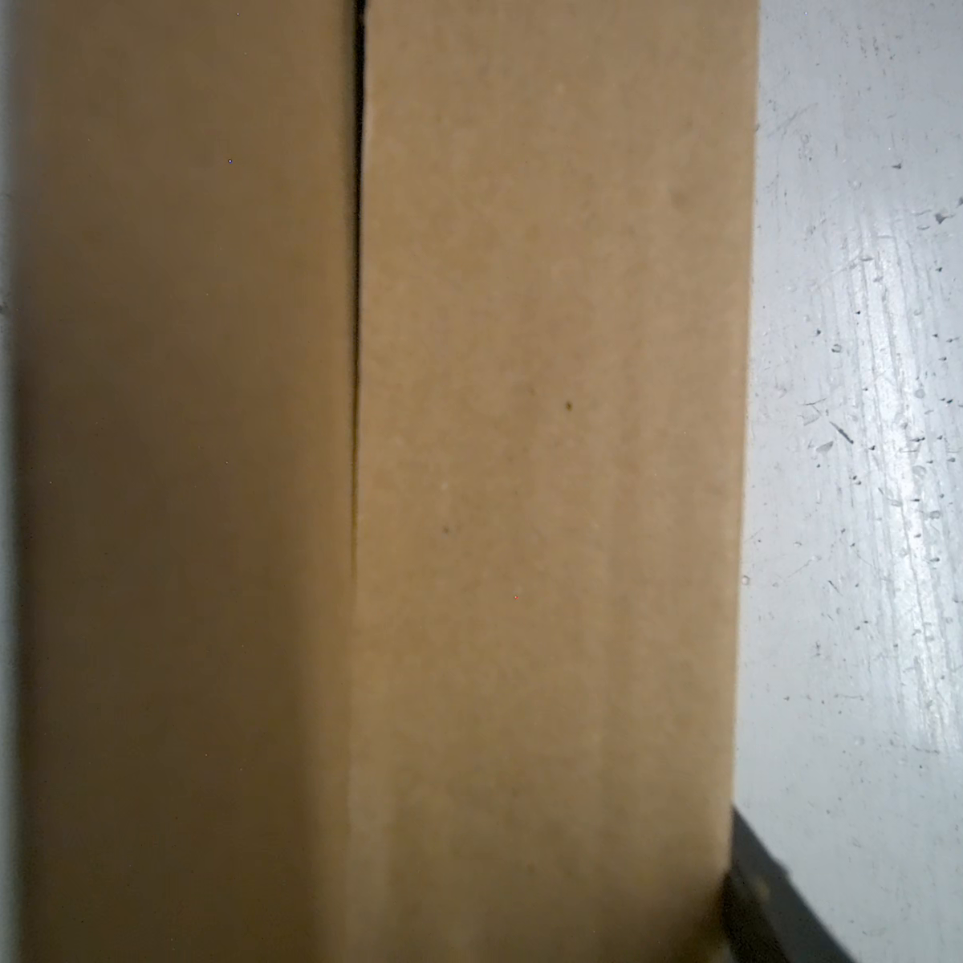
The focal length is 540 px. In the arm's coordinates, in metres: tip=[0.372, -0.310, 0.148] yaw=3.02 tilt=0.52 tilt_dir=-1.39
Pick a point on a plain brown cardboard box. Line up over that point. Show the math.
Plain brown cardboard box: pixel (415, 760)
Where the gripper would land: (516, 783)
Gap right in the image: about -0.007 m
Gap up in the image: about 0.016 m
Image right, in the arm's axes = (cos(yaw), sin(yaw)) = (cos(3.02), sin(3.02)) = (-0.993, 0.121)
Image up, in the arm's axes = (-sin(yaw), cos(yaw)) = (-0.121, -0.993)
Move = gap right * image right + gap up * image up = -0.007 * (-0.993, 0.121) + 0.016 * (-0.121, -0.993) = (0.005, -0.017) m
Target = tip + move = (0.372, -0.310) + (0.005, -0.017) = (0.377, -0.327) m
Length of the move = sqrt(0.005^2 + (-0.017)^2) = 0.018 m
Lined up already (within 0.02 m)? 0.018 < 0.02, so yes
